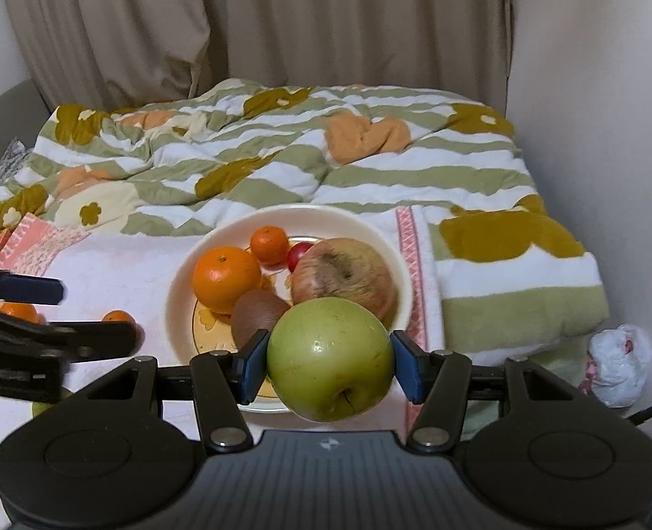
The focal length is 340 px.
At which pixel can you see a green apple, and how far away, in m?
[330,359], 0.111 m

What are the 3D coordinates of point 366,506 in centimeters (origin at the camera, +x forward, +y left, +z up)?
(4.2, -0.6, -3.6)

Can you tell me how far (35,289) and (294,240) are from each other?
23.5cm

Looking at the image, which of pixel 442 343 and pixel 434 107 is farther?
pixel 434 107

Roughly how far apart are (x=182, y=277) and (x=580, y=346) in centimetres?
58.6

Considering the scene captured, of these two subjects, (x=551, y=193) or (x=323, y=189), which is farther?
(x=551, y=193)

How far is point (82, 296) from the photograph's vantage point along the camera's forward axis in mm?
319

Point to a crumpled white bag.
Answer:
(619, 364)

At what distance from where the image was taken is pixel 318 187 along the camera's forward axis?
738 mm

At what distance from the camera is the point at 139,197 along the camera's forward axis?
2.439 ft

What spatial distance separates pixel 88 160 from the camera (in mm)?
875

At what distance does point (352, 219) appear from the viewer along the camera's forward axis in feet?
1.016

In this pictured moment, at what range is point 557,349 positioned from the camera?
436 millimetres

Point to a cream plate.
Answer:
[182,309]

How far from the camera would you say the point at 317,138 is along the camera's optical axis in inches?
30.03

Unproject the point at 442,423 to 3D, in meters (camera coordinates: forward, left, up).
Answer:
(0.062, -0.024, -0.032)

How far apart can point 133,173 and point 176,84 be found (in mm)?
594

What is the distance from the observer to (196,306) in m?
0.290

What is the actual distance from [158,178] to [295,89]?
0.655 meters

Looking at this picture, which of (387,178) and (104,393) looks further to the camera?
(387,178)
